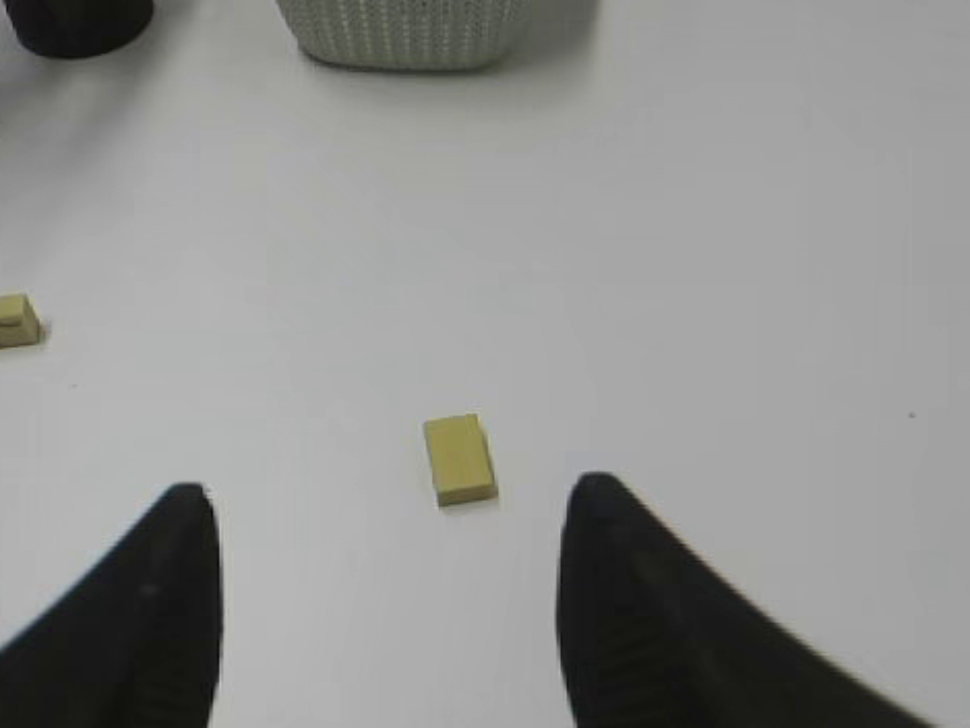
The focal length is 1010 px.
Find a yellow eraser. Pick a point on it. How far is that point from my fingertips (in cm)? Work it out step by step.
Where the fingertips would meet: pixel (394, 559), depth ≈ 12.1 cm
Yellow eraser: pixel (456, 441), depth ≈ 37.5 cm
Forward = object depth - fingertip depth = 37.5 - 12.1 = 25.4 cm
Right of the fingertips ≈ 2.0 cm
Down from the fingertips ≈ 1.0 cm
Straight-line distance = √(forward² + right² + down²) = √(25.4² + 2.0² + 1.0²) = 25.5 cm
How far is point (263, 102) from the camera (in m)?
0.519
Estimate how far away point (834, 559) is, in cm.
35.2
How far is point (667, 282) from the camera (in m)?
0.432
